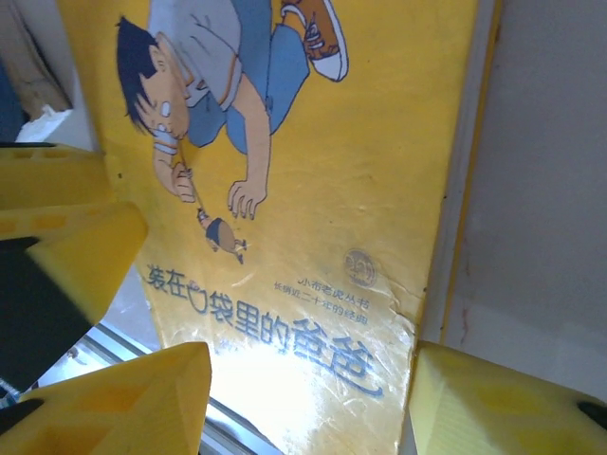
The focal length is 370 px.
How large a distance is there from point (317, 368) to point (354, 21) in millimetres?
103

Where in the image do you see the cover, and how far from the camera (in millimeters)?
(379, 190), 90 millimeters

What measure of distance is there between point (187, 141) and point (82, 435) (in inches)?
3.37

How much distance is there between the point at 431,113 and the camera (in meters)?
0.076

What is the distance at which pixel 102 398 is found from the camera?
0.072 meters

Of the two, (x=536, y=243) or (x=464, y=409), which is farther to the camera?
(x=536, y=243)

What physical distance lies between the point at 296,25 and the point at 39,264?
0.310ft

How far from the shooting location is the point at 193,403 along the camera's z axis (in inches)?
3.22

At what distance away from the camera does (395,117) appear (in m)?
0.080

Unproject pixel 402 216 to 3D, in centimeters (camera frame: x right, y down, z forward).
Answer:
(2.4, -0.3, 8.9)

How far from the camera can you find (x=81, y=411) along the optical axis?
0.202 feet

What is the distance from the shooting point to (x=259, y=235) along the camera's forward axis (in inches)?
4.65

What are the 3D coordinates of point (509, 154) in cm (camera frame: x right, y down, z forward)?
(4.7, -1.7, 8.4)

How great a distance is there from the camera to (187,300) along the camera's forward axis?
15.7cm

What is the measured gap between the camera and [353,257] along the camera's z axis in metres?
0.101

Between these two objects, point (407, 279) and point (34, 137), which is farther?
point (34, 137)

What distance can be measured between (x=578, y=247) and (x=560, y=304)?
0.054ft
